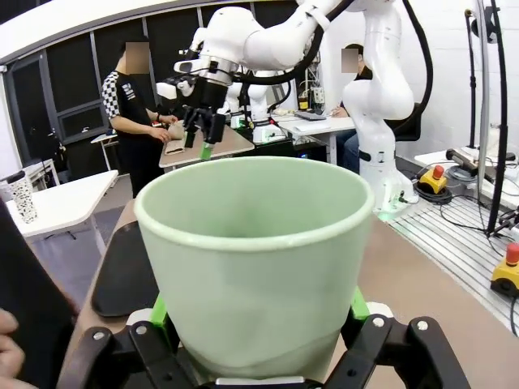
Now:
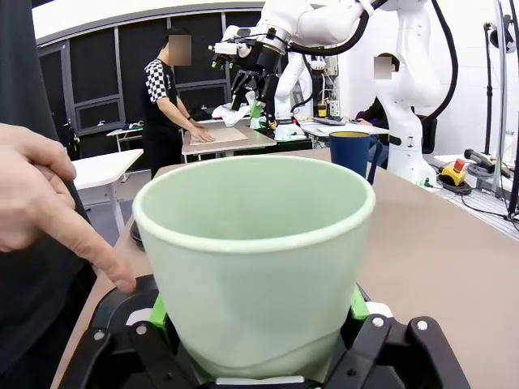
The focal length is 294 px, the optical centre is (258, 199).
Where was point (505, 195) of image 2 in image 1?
[488, 203]
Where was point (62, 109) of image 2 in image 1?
[45, 119]
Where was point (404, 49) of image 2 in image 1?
[371, 56]
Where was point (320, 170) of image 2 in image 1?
moved
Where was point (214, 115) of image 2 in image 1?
hidden
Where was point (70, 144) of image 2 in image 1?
[57, 154]
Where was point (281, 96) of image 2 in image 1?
[256, 97]
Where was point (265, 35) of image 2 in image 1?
[207, 69]
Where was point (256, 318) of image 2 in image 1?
moved
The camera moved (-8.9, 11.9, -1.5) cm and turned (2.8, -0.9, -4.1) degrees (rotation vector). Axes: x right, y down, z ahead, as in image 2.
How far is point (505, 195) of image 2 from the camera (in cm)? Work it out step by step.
Same point in image 1: (488, 203)
Lens distortion: too large to triangulate
Estimated depth ≈ 76.2 cm
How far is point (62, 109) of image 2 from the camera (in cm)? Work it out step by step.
Same point in image 1: (45, 119)
Lens distortion: too large to triangulate
Estimated depth ≈ 379.5 cm
